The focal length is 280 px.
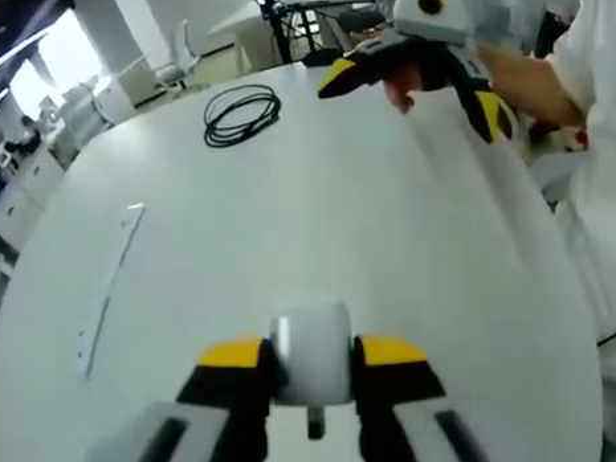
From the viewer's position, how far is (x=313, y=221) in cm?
30.8

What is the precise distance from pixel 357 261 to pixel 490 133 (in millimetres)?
175

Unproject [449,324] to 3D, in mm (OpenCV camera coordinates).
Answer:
(120, 82, 206)

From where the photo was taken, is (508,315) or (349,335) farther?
(508,315)

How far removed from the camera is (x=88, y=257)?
38.4 centimetres

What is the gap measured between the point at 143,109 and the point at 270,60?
212.3cm

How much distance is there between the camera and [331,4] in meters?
0.513

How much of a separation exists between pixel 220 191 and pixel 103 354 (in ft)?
0.943

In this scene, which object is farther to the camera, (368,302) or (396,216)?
(396,216)

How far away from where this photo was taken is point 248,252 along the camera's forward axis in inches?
12.09

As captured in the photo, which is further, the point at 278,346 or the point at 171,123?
the point at 171,123

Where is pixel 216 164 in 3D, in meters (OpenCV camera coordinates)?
(-0.148, -0.106, 0.426)

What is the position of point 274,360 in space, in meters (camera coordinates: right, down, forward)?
(-0.014, 0.055, 0.107)

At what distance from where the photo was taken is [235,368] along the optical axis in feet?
0.278

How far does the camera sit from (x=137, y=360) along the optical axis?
0.829 feet

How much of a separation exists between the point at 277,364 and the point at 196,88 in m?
3.343

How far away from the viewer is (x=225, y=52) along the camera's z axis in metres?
3.645

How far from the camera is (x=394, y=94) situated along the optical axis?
0.306 metres

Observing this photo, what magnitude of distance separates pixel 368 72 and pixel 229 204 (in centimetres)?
24.2

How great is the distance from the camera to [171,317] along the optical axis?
0.279 m

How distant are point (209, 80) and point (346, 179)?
334.7 cm

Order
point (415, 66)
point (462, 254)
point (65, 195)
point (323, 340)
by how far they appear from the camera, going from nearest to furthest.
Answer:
1. point (323, 340)
2. point (462, 254)
3. point (415, 66)
4. point (65, 195)

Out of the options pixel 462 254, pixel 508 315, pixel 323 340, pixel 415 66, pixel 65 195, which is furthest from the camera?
pixel 65 195
